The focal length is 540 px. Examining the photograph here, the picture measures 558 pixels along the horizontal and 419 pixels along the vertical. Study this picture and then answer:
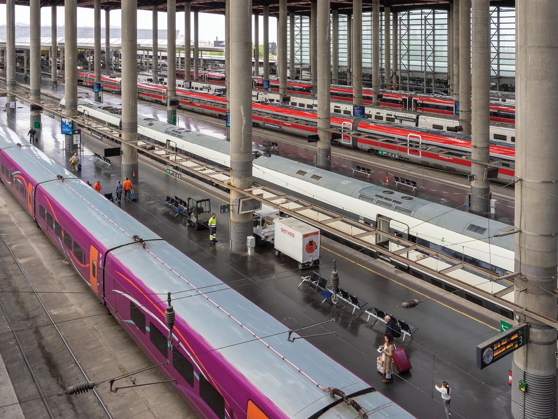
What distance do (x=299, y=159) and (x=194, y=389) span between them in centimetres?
3744

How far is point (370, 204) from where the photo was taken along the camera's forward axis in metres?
28.8

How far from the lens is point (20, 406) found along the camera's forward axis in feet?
51.2

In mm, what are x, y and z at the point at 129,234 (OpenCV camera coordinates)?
(-5658, 939, 20816)

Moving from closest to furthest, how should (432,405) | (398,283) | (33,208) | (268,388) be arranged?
(268,388) → (432,405) → (398,283) → (33,208)

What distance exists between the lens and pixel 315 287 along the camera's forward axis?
2396cm

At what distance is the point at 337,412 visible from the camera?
10.7 meters

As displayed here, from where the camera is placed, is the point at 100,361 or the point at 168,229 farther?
the point at 168,229

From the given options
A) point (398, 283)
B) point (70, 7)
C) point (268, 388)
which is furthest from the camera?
point (70, 7)

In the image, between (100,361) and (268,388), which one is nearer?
(268,388)

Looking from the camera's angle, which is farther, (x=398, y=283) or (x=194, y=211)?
(x=194, y=211)

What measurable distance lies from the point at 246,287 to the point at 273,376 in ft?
41.3

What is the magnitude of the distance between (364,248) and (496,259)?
26.5 ft

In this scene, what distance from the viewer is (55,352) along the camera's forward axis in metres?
18.5

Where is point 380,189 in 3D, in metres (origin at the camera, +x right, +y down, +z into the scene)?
(5.65, -1.12, 29.97)

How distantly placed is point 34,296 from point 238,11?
1664 centimetres

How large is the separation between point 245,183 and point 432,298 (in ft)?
37.4

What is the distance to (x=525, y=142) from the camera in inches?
592

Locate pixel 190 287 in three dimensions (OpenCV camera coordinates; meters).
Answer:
(-2.63, 2.32, 16.34)

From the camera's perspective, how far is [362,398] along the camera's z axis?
11.3 metres

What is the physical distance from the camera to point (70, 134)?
4963cm

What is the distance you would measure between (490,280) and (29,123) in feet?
211

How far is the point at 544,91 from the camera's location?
47.6ft
